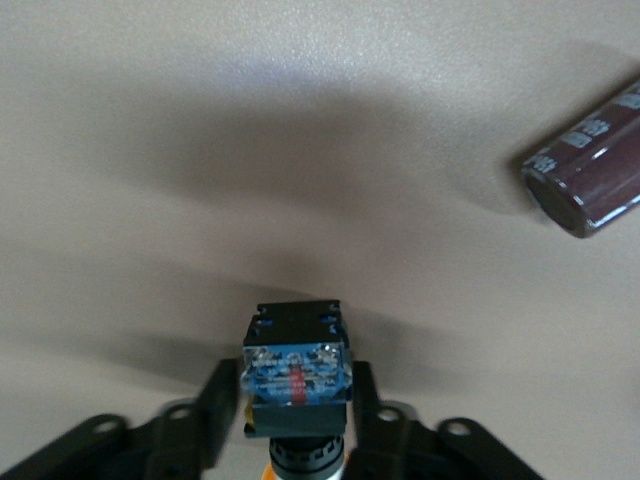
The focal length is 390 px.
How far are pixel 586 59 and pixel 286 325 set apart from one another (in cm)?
12.7

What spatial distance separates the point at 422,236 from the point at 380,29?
0.225ft

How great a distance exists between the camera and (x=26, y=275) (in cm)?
14.6

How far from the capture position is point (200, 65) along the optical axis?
12.0cm

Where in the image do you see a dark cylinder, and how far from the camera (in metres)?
[589, 165], 0.107 metres

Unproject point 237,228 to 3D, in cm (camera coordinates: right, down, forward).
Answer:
(-3.0, -0.5, 13.8)

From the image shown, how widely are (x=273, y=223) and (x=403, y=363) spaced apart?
7.8 cm

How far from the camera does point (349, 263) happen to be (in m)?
0.143

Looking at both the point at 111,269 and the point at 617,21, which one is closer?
the point at 617,21

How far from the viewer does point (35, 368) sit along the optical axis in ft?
0.528

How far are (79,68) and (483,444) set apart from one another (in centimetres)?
16.2

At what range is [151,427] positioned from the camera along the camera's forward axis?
0.116m

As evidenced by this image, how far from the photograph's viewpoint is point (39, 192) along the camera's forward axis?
0.134m

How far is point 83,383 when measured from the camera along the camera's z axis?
0.163 metres

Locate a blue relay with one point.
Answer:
(297, 369)

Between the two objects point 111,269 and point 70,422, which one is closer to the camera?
point 111,269

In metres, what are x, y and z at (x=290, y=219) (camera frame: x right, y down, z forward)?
(-0.011, -0.008, 0.137)

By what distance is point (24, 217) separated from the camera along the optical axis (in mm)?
138
